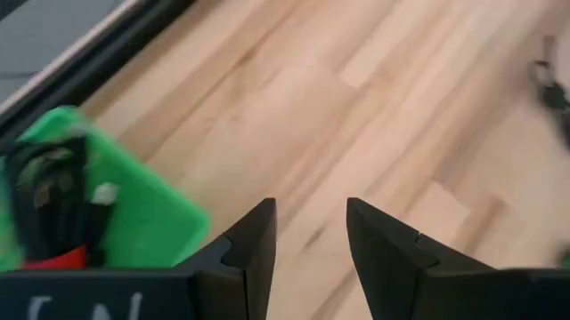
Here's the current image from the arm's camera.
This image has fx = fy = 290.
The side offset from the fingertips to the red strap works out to 13.0 centimeters to the left.
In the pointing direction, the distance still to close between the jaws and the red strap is 3.4 centimeters.
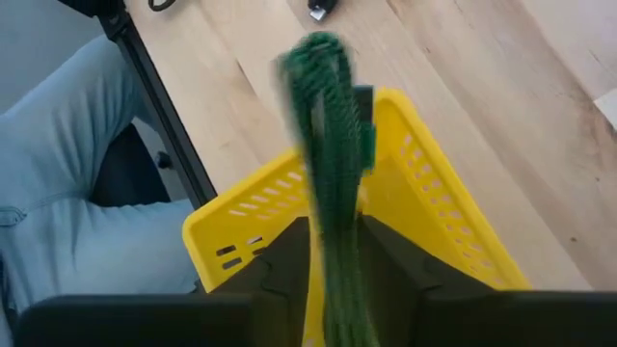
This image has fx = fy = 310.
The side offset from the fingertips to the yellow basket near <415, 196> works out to 4.6 centimeters to the right.
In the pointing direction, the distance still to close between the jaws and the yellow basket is 5.4 centimeters.
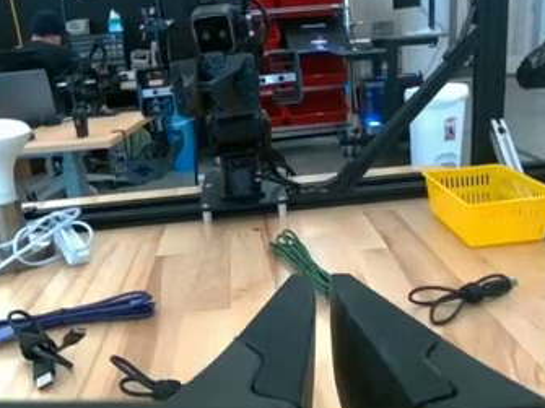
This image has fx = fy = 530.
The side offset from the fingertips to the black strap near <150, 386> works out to 10.4 centimeters to the left.
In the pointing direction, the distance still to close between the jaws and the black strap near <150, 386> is 22.3 centimeters.
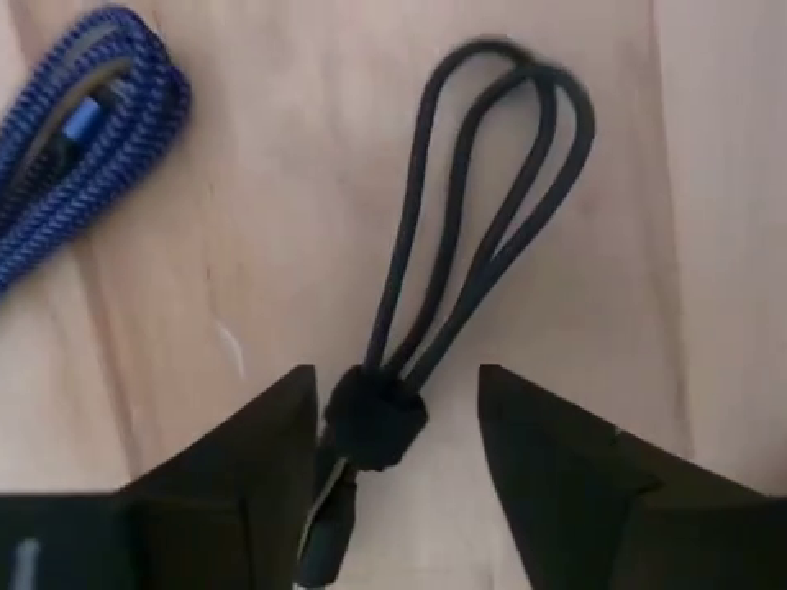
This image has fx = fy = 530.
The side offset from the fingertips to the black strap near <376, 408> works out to 0.5 centimeters to the left.
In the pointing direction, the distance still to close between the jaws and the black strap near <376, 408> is 0.6 centimeters.
